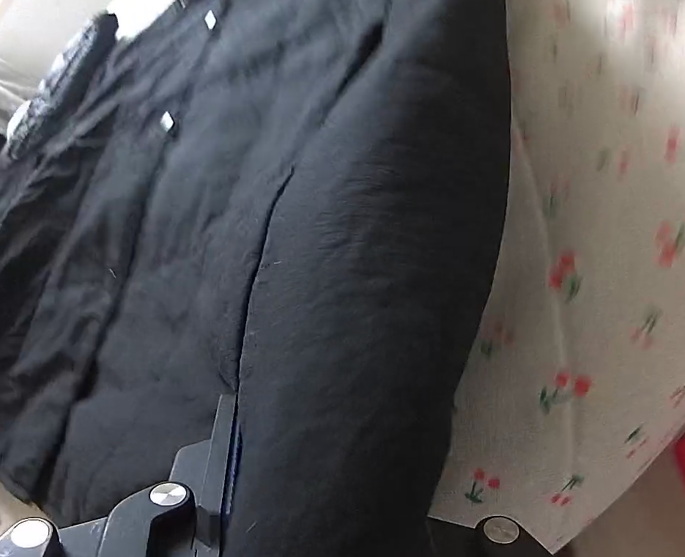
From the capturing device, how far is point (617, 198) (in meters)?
0.15

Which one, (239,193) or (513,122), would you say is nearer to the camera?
(513,122)

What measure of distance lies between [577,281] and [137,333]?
0.24 meters

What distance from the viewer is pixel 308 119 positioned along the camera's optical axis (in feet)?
0.81

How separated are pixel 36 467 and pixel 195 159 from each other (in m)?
0.25

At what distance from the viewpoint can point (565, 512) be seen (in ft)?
0.43

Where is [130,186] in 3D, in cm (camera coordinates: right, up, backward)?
(-17.7, 8.0, -35.2)

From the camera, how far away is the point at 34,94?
1741 millimetres

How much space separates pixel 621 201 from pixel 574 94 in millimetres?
61

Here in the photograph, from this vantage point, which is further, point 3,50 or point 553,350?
point 3,50

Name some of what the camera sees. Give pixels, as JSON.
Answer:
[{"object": "jacket", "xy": [265, 185]}]

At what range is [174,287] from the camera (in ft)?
0.84

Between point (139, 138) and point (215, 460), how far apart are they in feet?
1.27

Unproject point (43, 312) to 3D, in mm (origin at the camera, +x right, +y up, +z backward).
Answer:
(-264, -30, -344)

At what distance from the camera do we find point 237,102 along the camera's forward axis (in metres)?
0.31

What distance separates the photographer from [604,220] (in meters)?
0.16

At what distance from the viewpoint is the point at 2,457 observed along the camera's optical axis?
0.28 m

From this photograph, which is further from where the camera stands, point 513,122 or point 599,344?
point 513,122
